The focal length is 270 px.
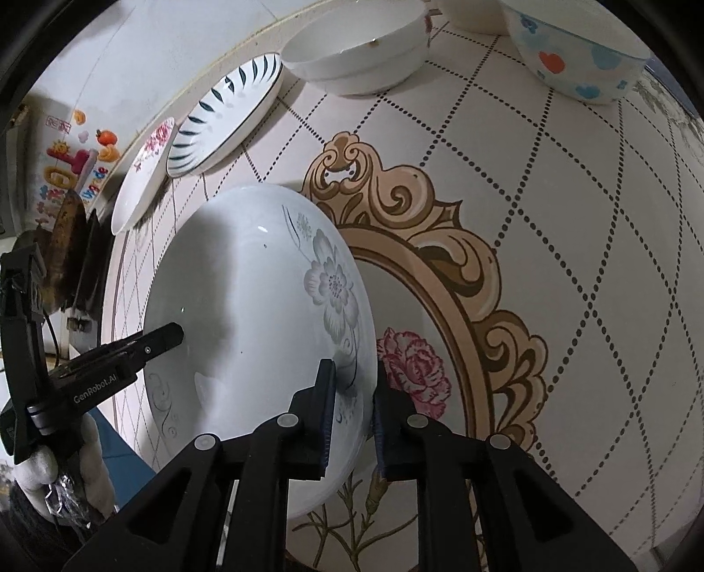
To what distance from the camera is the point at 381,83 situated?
0.444 ft

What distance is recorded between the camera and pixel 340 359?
121 millimetres

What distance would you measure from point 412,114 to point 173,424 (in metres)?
0.276

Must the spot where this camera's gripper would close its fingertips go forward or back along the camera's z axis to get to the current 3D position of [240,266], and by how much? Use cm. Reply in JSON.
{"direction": "forward", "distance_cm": 3.6}

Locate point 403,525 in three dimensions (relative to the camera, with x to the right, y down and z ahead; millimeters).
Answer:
(29, 122, 107)

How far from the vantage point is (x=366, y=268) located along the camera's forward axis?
14.0cm

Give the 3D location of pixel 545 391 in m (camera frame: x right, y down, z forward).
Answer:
(0.089, 0.041, 0.094)

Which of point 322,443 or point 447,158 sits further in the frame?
point 447,158

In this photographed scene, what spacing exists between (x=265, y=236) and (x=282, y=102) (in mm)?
155

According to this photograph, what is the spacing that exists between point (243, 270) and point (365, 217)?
0.084 meters

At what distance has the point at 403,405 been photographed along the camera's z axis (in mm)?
86

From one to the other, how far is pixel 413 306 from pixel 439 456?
0.251ft

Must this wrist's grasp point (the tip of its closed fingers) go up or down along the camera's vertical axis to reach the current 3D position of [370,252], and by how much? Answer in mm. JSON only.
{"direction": "up", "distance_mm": 61}

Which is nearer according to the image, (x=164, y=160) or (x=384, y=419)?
(x=384, y=419)

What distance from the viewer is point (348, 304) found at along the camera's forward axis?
0.362ft

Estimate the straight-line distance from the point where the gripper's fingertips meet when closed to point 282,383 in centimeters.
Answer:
4.4

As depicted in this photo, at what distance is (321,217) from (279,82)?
0.178m

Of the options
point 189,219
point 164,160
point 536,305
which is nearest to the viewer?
point 536,305

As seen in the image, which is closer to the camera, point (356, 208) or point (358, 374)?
point (358, 374)

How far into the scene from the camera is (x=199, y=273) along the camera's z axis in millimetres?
176

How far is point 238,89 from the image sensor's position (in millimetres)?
241

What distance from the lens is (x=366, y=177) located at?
5.80 inches

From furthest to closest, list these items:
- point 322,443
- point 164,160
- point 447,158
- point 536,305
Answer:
point 164,160, point 447,158, point 536,305, point 322,443

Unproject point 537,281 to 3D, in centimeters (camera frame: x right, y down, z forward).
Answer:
(8.6, -0.9, 10.3)

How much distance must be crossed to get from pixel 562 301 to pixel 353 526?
0.541ft

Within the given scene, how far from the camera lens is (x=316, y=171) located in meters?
0.164

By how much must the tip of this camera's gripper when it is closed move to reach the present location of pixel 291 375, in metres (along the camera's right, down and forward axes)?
(-0.033, 0.005, 0.014)
